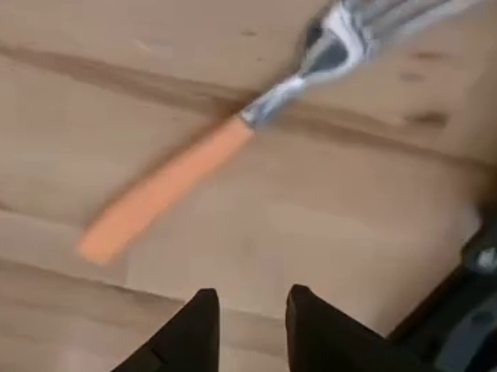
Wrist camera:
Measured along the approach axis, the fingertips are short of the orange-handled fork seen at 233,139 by 0.085 meters.
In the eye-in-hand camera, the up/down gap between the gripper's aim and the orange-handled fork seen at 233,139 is 0.024 meters up.
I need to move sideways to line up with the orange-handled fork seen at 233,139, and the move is 0.003 meters to the left.
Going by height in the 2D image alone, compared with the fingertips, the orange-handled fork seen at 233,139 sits higher.
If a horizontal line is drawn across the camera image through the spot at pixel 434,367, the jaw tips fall above it.
